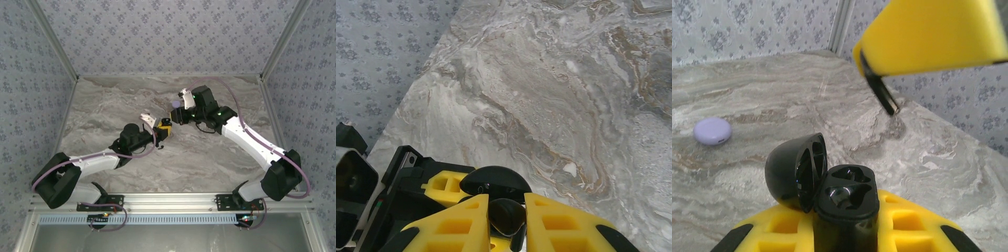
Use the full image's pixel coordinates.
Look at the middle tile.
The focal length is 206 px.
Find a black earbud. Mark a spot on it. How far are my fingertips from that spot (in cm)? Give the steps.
Where the fingertips would meet: at (507, 203), depth ~ 9.3 cm
Black earbud: at (504, 212), depth ~ 8.6 cm
Forward = object depth - fingertip depth = 8.6 - 9.3 = -0.7 cm
Right of the fingertips ~ -0.1 cm
Down from the fingertips ~ 0.1 cm
Distance = sqrt(forward**2 + right**2 + down**2) = sqrt((-0.7)**2 + (-0.1)**2 + 0.1**2) = 0.7 cm
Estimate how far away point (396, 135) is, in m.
0.570
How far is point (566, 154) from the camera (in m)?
0.316
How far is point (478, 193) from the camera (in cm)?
13.5
